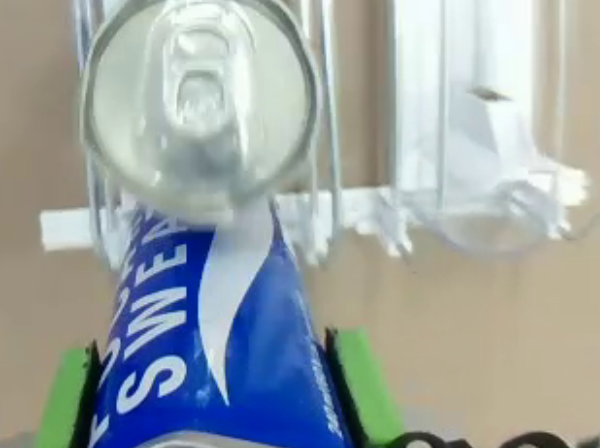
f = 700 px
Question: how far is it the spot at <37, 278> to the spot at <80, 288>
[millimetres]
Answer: 20 millimetres

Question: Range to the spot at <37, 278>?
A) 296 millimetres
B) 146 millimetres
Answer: A

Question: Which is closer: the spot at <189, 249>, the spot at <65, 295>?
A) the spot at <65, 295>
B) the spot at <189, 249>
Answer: B

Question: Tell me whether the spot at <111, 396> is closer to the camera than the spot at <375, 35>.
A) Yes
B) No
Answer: A

